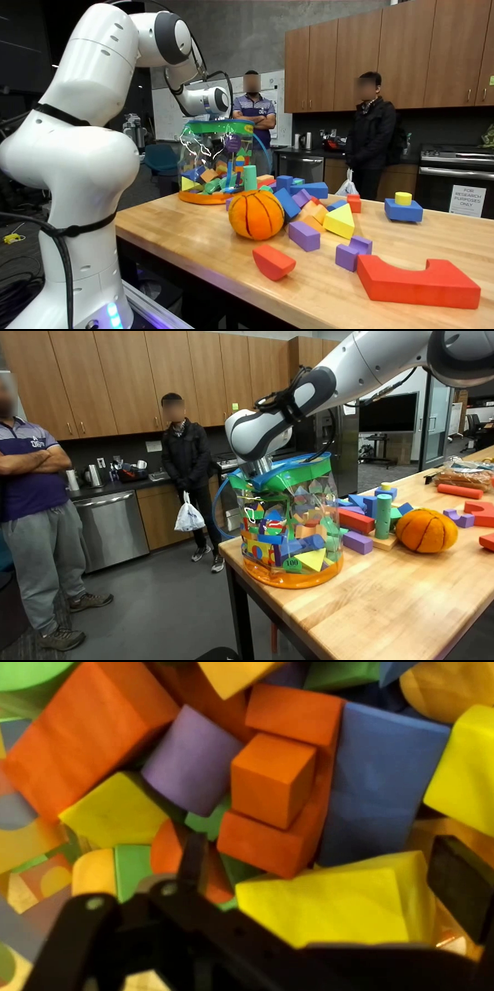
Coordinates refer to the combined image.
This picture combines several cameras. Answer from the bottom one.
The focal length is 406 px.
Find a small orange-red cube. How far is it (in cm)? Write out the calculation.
Pixel: (273, 780)
Edges: (259, 820), (281, 737)
Apparent size = sqrt((281 - 259)^2 + (820 - 737)^2) = 86 px
Actual size ≈ 3.5 cm
Distance from the camera = focal length * actual size / apparent size = 406 * 3.5 / 86 = 16.5 cm
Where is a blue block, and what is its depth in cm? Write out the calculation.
Pixel: (380, 787)
Edges: (332, 783), (420, 801)
Apparent size = sqrt((420 - 332)^2 + (801 - 783)^2) = 90 px
Actual size ≈ 3.4 cm
Distance from the camera = focal length * actual size / apparent size = 406 * 3.4 / 90 = 15.3 cm
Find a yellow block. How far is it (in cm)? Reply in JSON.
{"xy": [322, 903], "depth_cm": 15.9}
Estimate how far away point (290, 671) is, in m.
0.172
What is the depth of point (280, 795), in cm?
15.1
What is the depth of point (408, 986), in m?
0.083
